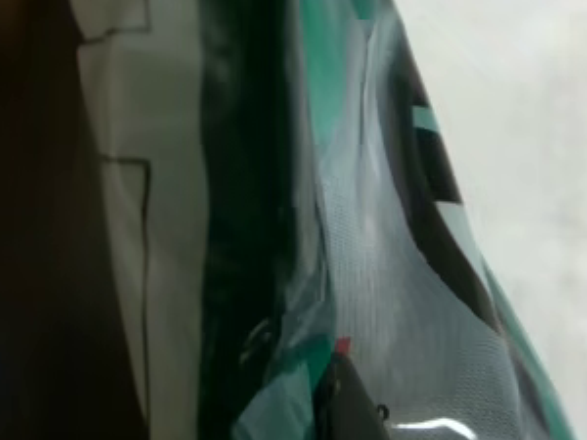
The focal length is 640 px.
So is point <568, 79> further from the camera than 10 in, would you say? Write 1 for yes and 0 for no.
0

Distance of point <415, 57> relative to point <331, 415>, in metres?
0.150 m

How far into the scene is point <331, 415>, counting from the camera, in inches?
3.1 in

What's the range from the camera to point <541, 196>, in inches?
7.7 in

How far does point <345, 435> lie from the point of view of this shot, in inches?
2.8 in

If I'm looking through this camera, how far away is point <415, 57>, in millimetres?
202 mm

